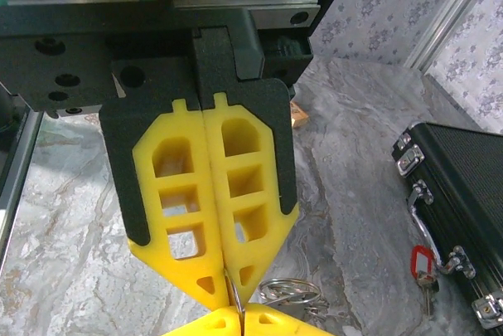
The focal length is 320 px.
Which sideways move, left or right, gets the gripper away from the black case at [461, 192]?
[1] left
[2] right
[1] left
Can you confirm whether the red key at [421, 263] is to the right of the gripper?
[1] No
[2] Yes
[2] Yes
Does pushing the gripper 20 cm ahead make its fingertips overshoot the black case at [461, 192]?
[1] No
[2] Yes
[1] No
